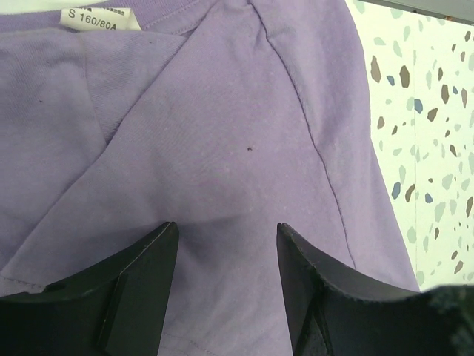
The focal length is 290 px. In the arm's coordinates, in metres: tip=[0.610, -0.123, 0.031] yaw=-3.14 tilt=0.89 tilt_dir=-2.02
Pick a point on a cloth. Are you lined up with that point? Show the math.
Cloth: pixel (218, 122)
Going straight down, the gripper lands at: (216, 223)
Error right in the picture ≈ 0.000 m
Error up in the picture ≈ 0.055 m
Picture right, in the arm's axes = (cos(yaw), sin(yaw)) = (cos(-3.14), sin(-3.14)) = (-1.000, -0.002)
Picture up, in the arm's axes = (-sin(yaw), cos(yaw)) = (0.002, -1.000)
Move = error right * picture right + error up * picture up = 0.000 * (-1.000, -0.002) + 0.055 * (0.002, -1.000) = (0.000, -0.055) m
Target = tip + move = (0.610, -0.123) + (0.000, -0.055) = (0.610, -0.178) m
Length of the move = sqrt(0.000^2 + (-0.055)^2) = 0.055 m
Lined up (within 0.02 m)? 0.055 >= 0.02, so no
